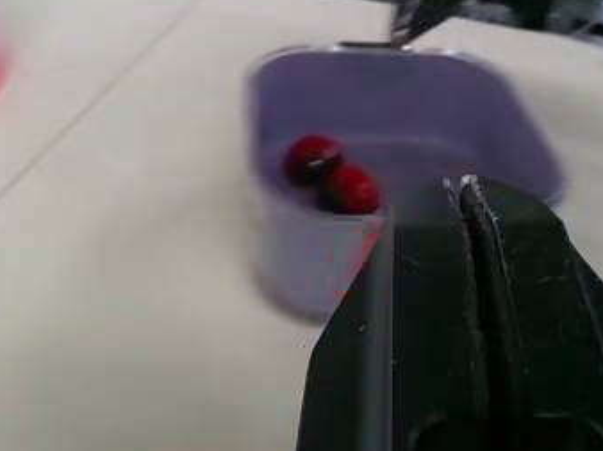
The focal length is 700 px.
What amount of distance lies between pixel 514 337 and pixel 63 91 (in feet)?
1.523

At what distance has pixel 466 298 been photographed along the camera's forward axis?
6.6cm

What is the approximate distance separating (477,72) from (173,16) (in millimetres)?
289

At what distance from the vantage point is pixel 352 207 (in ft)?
1.179

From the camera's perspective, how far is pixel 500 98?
36.6 cm

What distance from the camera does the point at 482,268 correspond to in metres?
0.070

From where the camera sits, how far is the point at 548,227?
72 millimetres

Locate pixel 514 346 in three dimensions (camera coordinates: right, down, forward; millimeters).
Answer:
(19, 11, 61)

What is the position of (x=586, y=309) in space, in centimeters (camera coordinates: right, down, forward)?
(2.7, 0.8, 6.4)

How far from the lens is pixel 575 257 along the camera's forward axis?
69 mm

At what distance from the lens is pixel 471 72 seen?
38.5 cm

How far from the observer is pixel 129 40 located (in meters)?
0.538

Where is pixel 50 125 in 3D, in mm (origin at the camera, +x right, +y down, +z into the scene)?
(-152, -62, 449)

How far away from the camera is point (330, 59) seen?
1.285 feet

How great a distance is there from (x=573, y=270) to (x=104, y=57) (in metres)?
0.494
